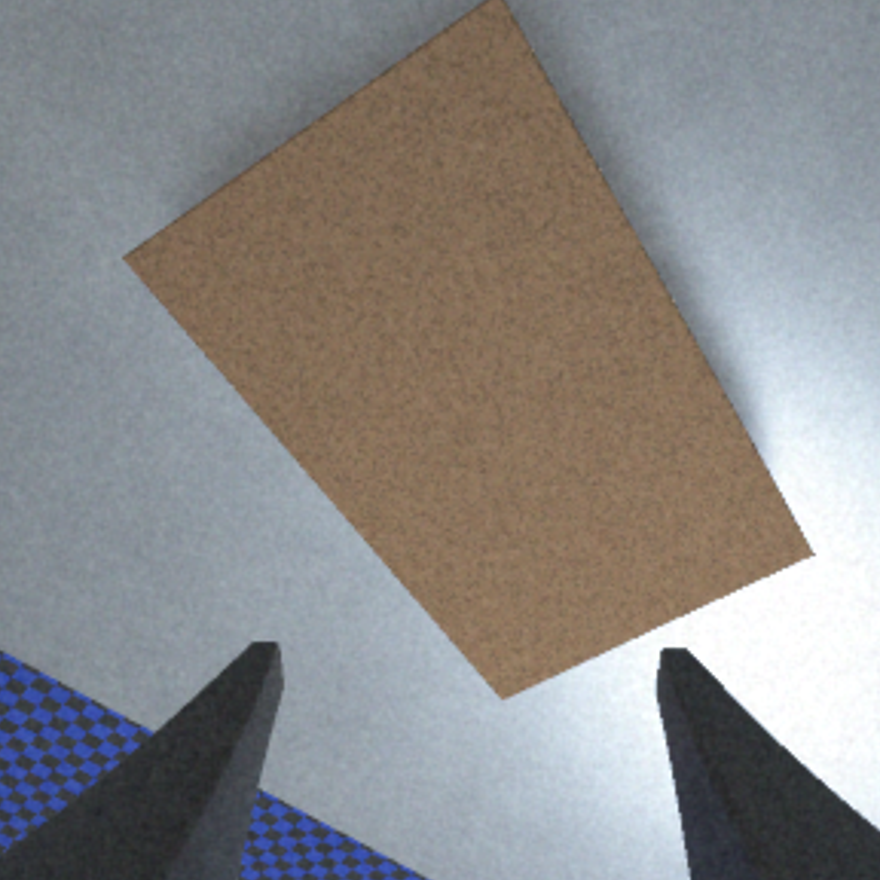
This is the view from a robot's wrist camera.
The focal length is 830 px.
fingertip move to the box at [478, 362] (cm) = 0.0 to the right, 1.2 up and 11.0 forward
pixel [166, 154] approach-axis distance ahead of gripper (cm) = 15.4
end effector tip to pixel [432, 502] distance (cm) = 11.7
approach-axis distance from the gripper tips to pixel [331, 59] (cm) = 15.2
left or right from the jaws to pixel [331, 59] = left
